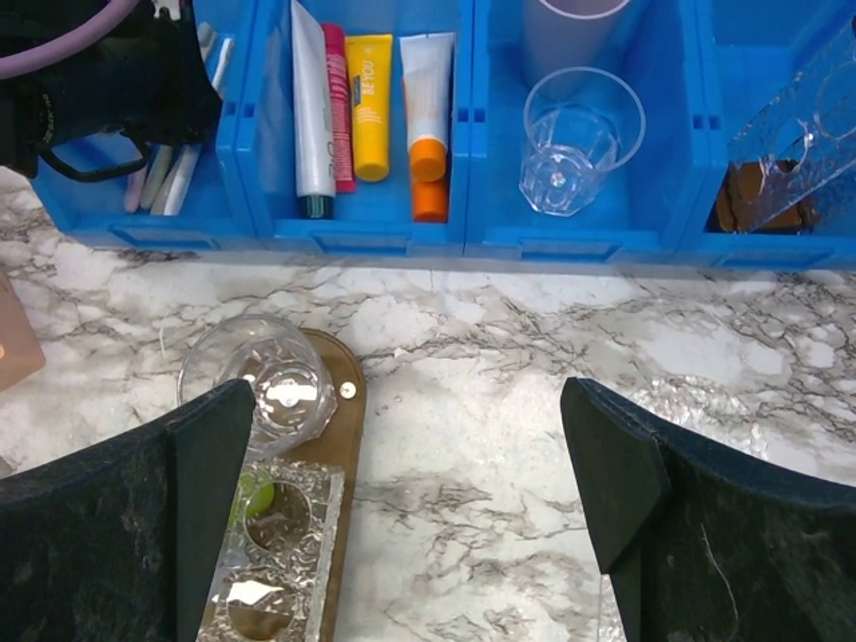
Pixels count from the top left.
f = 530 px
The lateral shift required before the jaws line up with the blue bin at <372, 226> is 1.3 in to the left.
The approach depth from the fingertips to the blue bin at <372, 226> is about 8.6 in.
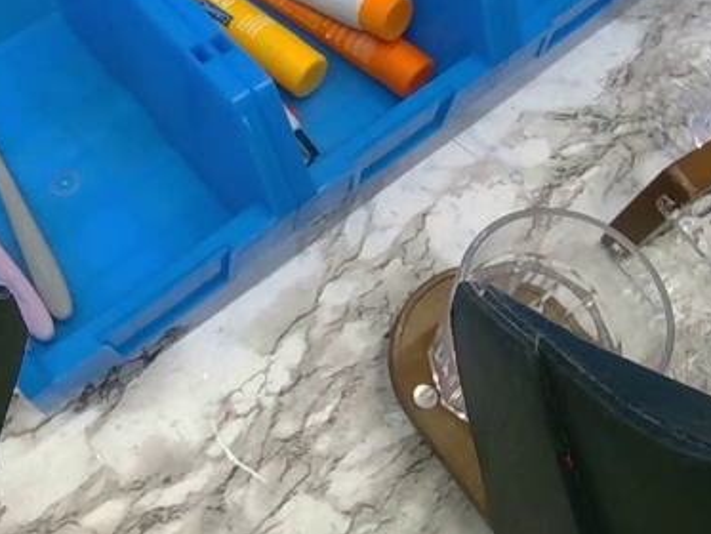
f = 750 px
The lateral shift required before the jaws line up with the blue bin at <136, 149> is 2.7 in to the left.
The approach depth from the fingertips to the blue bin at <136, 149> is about 8.8 in.
